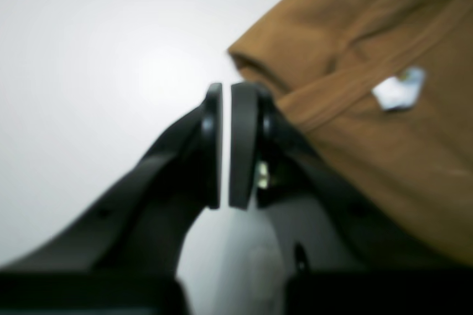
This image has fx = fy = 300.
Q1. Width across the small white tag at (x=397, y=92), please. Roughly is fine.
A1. Something like 2 cm.

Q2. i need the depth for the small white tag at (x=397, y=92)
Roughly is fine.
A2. Roughly 16 cm.

